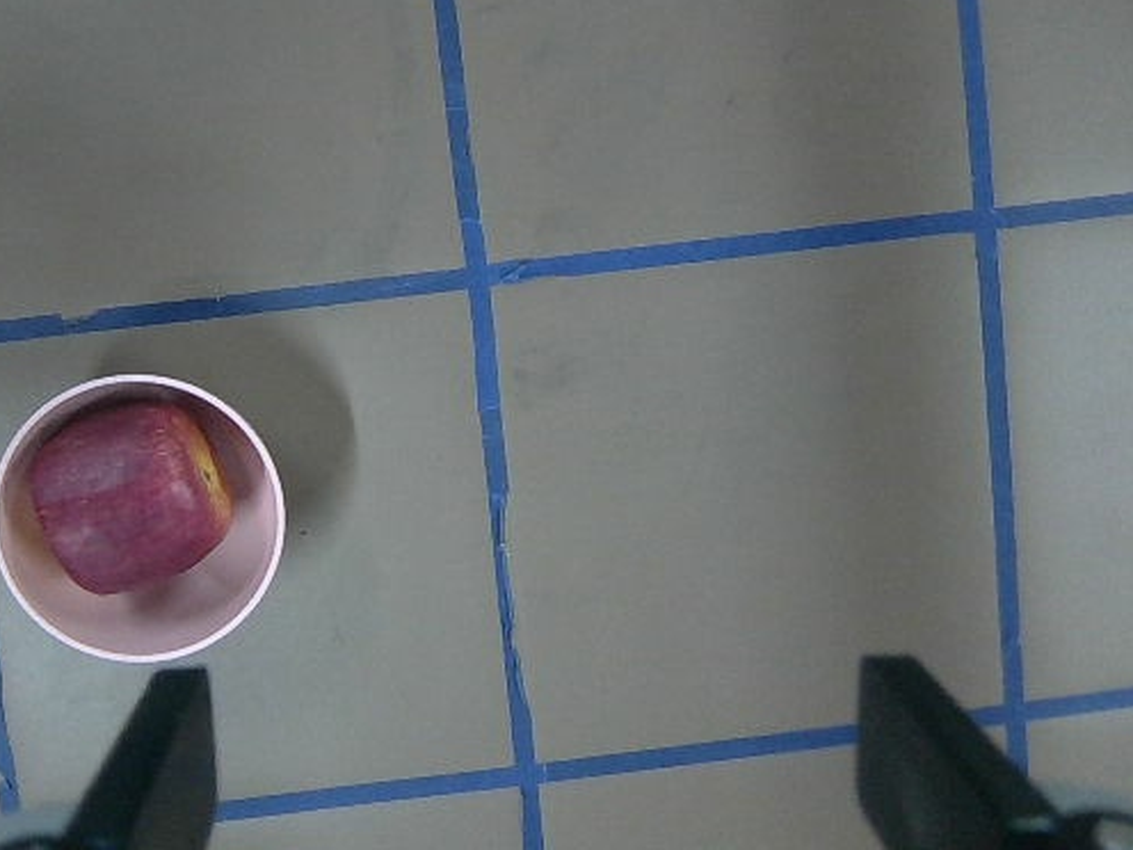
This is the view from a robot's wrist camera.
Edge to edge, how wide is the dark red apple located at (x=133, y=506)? 2.8 inches
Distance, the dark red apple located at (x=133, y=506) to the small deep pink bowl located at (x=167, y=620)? 2.7 inches
